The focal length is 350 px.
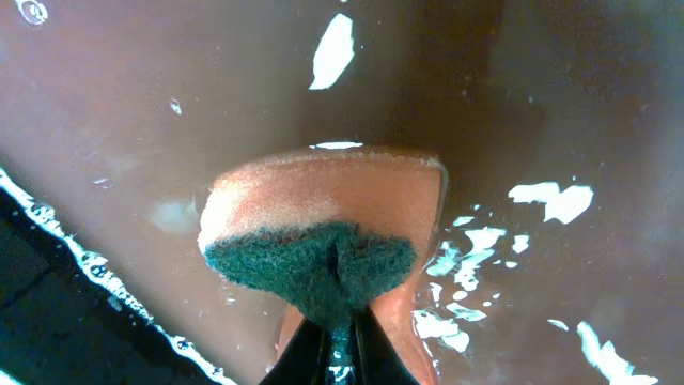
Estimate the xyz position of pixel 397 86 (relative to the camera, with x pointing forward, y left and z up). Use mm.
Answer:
(76, -13, 23)

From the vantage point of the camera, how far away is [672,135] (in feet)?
0.23

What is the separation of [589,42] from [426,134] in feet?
0.11

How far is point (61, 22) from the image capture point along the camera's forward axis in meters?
0.08

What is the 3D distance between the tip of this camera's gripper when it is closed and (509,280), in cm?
4.9

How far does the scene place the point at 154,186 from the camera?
0.10 metres

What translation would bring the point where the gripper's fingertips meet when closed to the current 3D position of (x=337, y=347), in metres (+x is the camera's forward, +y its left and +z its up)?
(-0.009, 0.000, -0.004)

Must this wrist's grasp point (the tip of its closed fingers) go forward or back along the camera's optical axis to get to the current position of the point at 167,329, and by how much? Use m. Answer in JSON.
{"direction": "forward", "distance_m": 0.032}

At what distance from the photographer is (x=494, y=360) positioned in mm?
114

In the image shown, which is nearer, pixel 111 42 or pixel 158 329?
pixel 111 42

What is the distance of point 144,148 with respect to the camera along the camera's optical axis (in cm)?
9.2

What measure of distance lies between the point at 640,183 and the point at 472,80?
44mm

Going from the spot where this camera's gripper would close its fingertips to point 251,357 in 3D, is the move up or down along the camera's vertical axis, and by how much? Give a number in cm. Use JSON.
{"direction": "down", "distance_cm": 2.8}

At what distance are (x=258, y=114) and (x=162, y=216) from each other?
46 mm

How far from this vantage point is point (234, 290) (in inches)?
4.50

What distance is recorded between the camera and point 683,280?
85 mm

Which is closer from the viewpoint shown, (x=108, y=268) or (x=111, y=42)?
(x=111, y=42)

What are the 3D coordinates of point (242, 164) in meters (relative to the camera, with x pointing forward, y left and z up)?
(0.092, 0.026, 0.007)

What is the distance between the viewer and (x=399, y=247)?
89 millimetres

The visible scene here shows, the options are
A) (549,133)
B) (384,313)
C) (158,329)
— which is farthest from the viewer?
(158,329)

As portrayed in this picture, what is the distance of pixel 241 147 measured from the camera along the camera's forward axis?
8.9 cm

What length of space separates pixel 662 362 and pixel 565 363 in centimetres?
2.4

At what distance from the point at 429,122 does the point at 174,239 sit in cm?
8.2

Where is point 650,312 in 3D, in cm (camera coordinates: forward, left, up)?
(9.3, -8.4, -3.3)

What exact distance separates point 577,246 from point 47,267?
0.498 ft

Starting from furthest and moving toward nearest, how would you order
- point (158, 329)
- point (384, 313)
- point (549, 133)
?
1. point (158, 329)
2. point (384, 313)
3. point (549, 133)

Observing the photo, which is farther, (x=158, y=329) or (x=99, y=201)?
(x=158, y=329)
